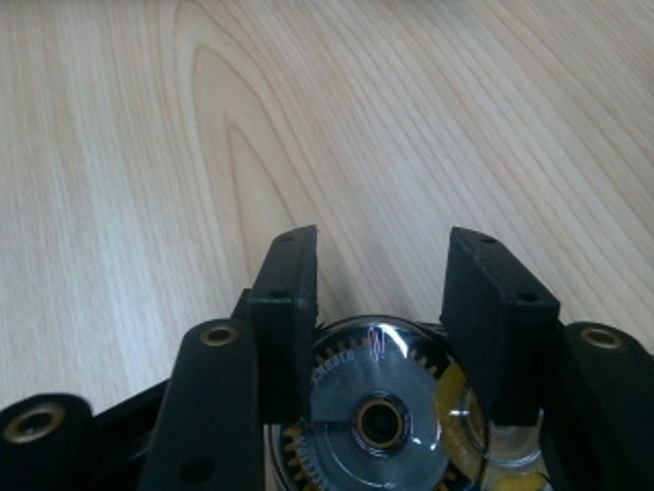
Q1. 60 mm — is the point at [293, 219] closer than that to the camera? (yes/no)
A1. No

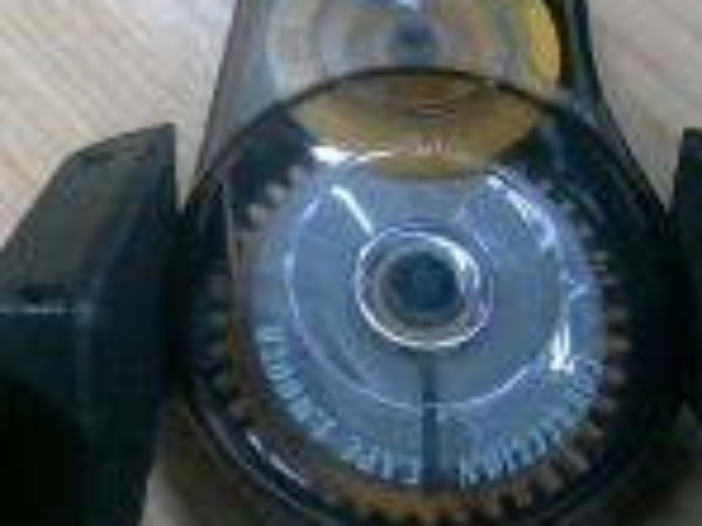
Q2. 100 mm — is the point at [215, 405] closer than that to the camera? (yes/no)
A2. Yes

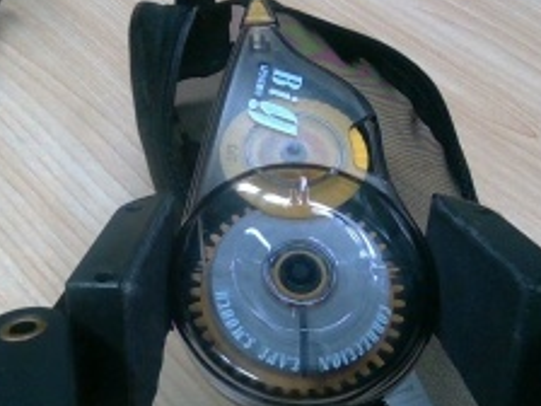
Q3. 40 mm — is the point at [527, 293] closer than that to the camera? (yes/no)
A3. No

